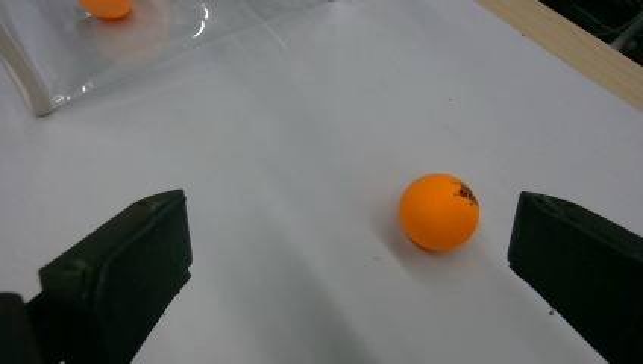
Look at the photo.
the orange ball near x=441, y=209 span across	0.04 meters
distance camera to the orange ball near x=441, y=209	0.15 meters
